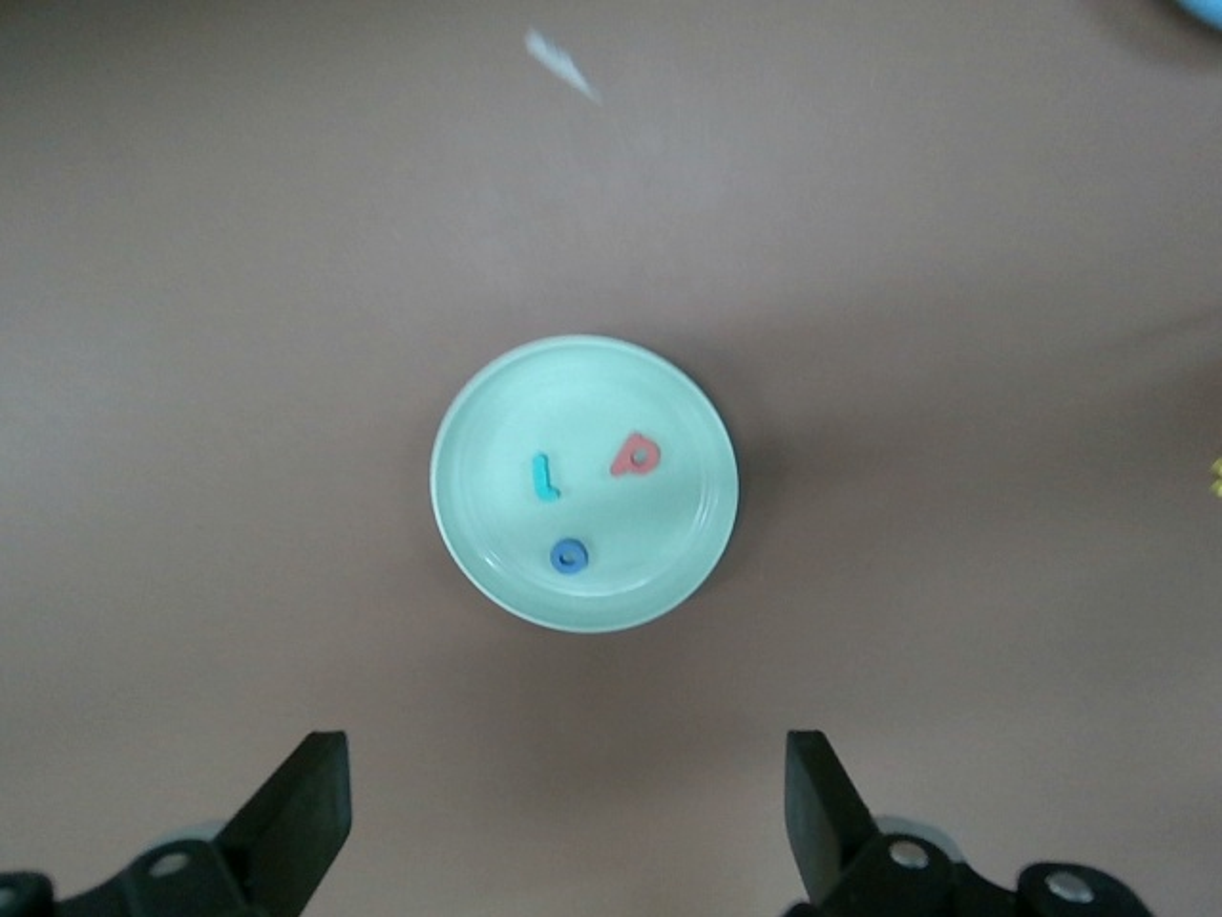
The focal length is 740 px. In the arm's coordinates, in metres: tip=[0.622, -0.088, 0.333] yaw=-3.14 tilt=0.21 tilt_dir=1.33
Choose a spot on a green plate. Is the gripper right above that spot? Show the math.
Green plate: pixel (590, 394)
Going straight down, the gripper lands at: (626, 415)
Gap right in the image ≈ -0.023 m
Gap up in the image ≈ 0.013 m
Image right, in the arm's axes = (cos(yaw), sin(yaw)) = (cos(-3.14), sin(-3.14)) = (-1.000, -0.002)
Image up, in the arm's axes = (-sin(yaw), cos(yaw)) = (0.002, -1.000)
Move = gap right · image right + gap up · image up = -0.023 · (-1.000, -0.002) + 0.013 · (0.002, -1.000) = (0.023, -0.013) m
Target = tip + move = (0.622, -0.088) + (0.023, -0.013) = (0.645, -0.101) m
Length of the move = √(0.023² + (-0.013)²) = 0.026 m
Lined up (within 0.02 m)? 0.026 ≥ 0.02, so no
